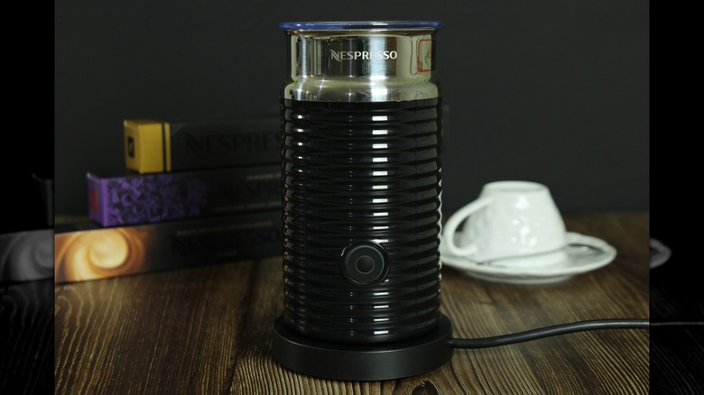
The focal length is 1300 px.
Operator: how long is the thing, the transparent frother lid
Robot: 84 mm
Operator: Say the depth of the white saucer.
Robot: 848 mm
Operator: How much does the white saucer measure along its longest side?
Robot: 114 mm
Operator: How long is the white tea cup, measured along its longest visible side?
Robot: 81 mm
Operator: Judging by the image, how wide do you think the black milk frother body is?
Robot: 83 mm
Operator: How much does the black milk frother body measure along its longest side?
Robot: 188 mm
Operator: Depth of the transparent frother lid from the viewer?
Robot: 665 mm
